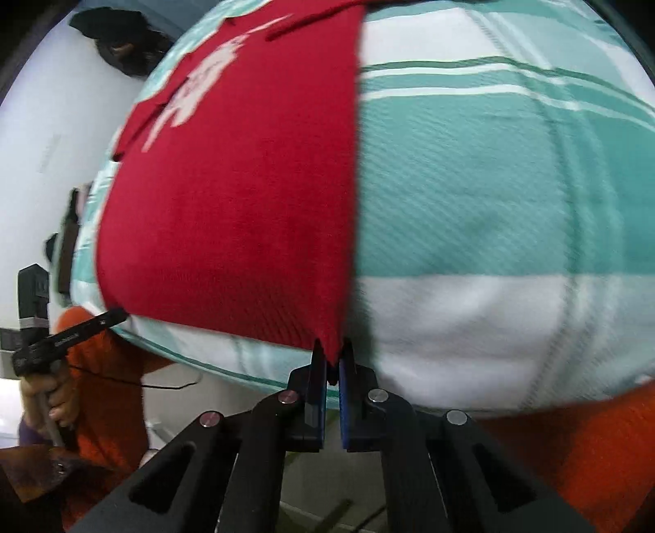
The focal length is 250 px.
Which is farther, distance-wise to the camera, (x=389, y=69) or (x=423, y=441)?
(x=389, y=69)

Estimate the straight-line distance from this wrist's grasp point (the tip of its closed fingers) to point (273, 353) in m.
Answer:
0.031

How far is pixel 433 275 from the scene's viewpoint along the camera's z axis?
0.086 metres

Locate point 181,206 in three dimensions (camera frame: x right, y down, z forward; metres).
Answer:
(-0.091, -0.046, 0.129)

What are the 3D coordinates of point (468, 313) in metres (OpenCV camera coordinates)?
(0.050, 0.012, 0.082)

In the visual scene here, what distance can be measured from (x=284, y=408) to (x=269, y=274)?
0.059 m

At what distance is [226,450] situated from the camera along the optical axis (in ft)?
0.198

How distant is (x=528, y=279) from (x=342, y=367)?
0.256 feet

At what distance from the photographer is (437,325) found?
89 millimetres

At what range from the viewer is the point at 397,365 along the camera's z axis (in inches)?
3.92

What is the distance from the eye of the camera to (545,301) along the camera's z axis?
69 mm

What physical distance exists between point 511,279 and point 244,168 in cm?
12.8

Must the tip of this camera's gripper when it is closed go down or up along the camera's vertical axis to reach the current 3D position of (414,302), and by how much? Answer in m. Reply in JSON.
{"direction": "up", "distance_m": 0.029}

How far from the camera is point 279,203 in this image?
0.348 feet

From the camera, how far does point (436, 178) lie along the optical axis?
8.2cm

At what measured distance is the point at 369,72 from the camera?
9.0cm

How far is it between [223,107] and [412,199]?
137mm

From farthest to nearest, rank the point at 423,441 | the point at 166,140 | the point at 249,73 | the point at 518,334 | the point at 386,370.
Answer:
the point at 166,140, the point at 249,73, the point at 386,370, the point at 518,334, the point at 423,441

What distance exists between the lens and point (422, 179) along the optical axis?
8.4 centimetres

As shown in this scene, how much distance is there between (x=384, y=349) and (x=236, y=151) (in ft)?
0.401

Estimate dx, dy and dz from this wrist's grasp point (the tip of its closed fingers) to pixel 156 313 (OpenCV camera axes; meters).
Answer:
(-0.126, -0.014, 0.020)

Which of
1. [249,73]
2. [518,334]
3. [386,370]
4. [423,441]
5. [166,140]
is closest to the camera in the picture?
[423,441]

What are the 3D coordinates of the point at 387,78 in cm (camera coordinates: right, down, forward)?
(2.6, -9.4, 8.7)

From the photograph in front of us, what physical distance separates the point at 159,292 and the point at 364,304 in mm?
133

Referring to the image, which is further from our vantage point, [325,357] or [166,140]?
[166,140]

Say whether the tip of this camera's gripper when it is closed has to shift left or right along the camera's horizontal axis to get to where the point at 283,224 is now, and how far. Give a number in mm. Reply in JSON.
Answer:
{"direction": "left", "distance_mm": 22}

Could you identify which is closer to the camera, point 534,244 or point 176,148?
point 534,244
